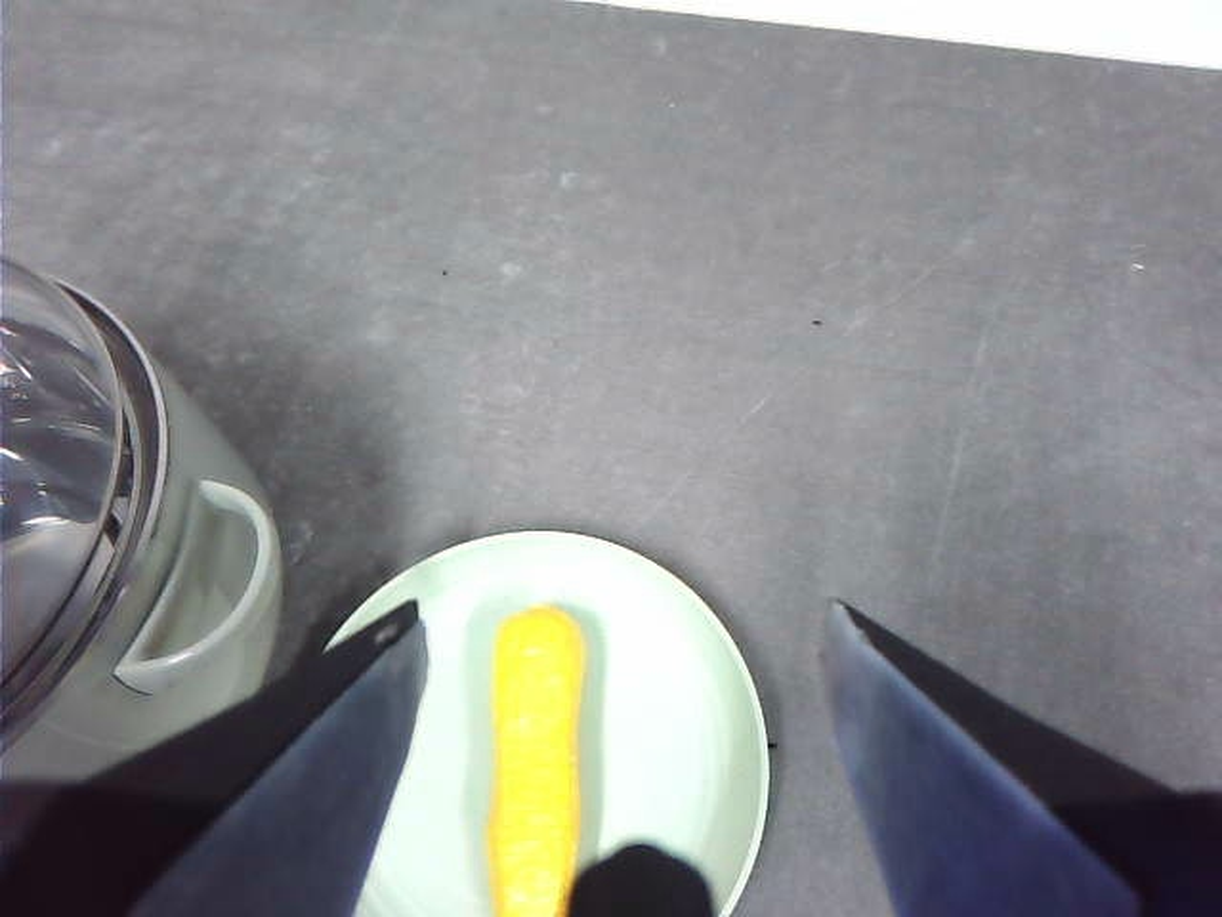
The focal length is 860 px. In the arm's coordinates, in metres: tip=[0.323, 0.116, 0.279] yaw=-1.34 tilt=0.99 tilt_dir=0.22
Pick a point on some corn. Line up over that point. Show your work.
Corn: pixel (539, 755)
Going straight down, the gripper lands at: (602, 894)
Error right in the picture ≈ -0.026 m
Error up in the picture ≈ 0.042 m
Picture right, in the arm's axes = (cos(yaw), sin(yaw)) = (cos(-1.34), sin(-1.34)) = (0.229, -0.973)
Picture up, in the arm's axes = (-sin(yaw), cos(yaw)) = (0.973, 0.229)
Move = error right × picture right + error up × picture up = -0.026 × (0.229, -0.973) + 0.042 × (0.973, 0.229) = (0.035, 0.035) m
Goal = tip + move = (0.323, 0.116) + (0.035, 0.035) = (0.358, 0.151) m
Distance to move = √(0.035² + 0.035²) = 0.049 m
Lined up before moving (within 0.02 m)? 0.049 ≥ 0.02, so no
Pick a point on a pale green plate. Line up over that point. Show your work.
Pale green plate: pixel (697, 705)
Going straight down, the gripper lands at: (602, 894)
Error right in the picture ≈ 0.041 m
Error up in the picture ≈ 0.073 m
Picture right, in the arm's axes = (cos(yaw), sin(yaw)) = (cos(-1.34), sin(-1.34)) = (0.229, -0.973)
Picture up, in the arm's axes = (-sin(yaw), cos(yaw)) = (0.973, 0.229)
Move = error right × picture right + error up × picture up = 0.041 × (0.229, -0.973) + 0.073 × (0.973, 0.229) = (0.080, -0.023) m
Goal = tip + move = (0.323, 0.116) + (0.080, -0.023) = (0.403, 0.093) m
Distance to move = √(0.080² + (-0.023)²) = 0.083 m
Lined up before moving (within 0.02 m)? 0.083 ≥ 0.02, so no
